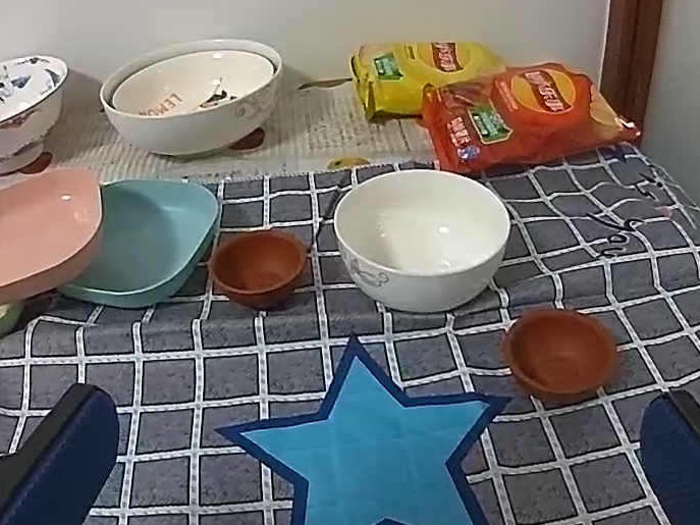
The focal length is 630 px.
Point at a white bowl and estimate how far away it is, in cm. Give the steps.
Pixel: (422, 240)
Edges: (337, 242), (507, 242)
Span in the image = 507 - 337 = 170 px
Actual span ~ 11.9 cm
Depth = focal length * actual span / span in the image = 630 * 11.9 / 170 = 44.1 cm
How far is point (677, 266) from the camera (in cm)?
45.9
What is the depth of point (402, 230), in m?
0.48
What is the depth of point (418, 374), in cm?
39.9
